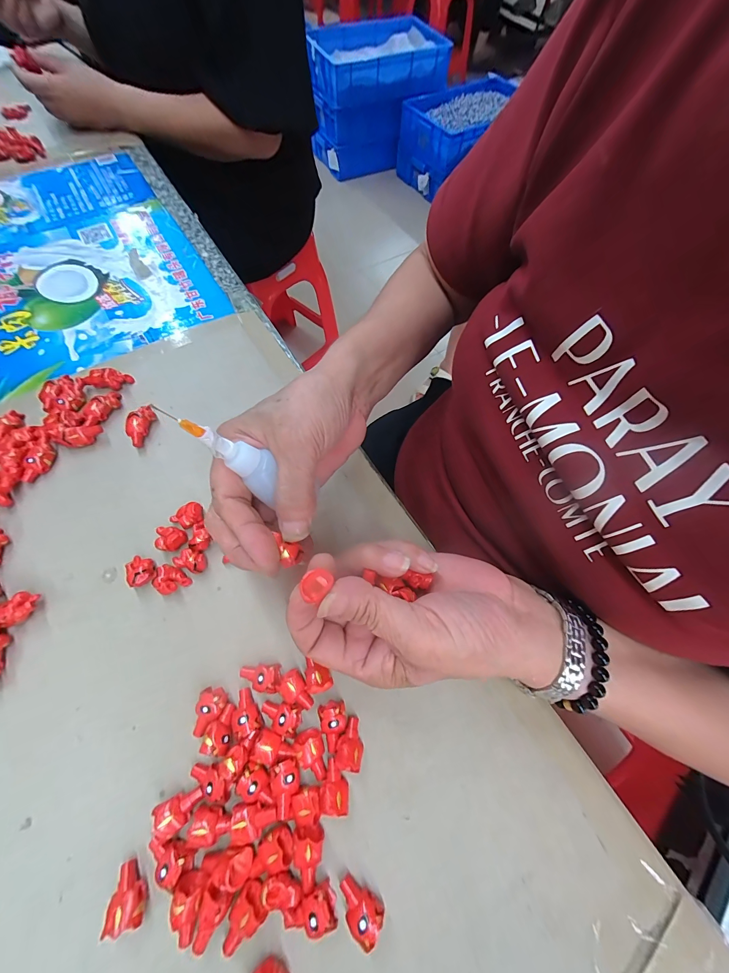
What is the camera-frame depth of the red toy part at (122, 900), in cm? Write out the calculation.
Edge pixels: (135, 856), (114, 939)
Actual size parallel to the image plane: about 4.4 cm
Apparent size = sqrt((135 - 114)^2 + (939 - 856)^2) = 86 px
Focal length: about 330 px
Distance from the camera = focal length * actual size / apparent size = 330 * 4.4 / 86 = 16.9 cm
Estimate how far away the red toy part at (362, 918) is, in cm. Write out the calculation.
Edge pixels: (352, 875), (365, 953)
Actual size parallel to the image plane: about 4.1 cm
Apparent size = sqrt((365 - 352)^2 + (953 - 875)^2) = 79 px
Distance from the camera = focal length * actual size / apparent size = 330 * 4.1 / 79 = 17.1 cm
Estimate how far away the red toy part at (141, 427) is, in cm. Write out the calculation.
Edge pixels: (151, 406), (132, 444)
Actual size parallel to the image plane: about 3.7 cm
Apparent size = sqrt((151 - 132)^2 + (444 - 406)^2) = 42 px
Distance from the camera = focal length * actual size / apparent size = 330 * 3.7 / 42 = 29.1 cm
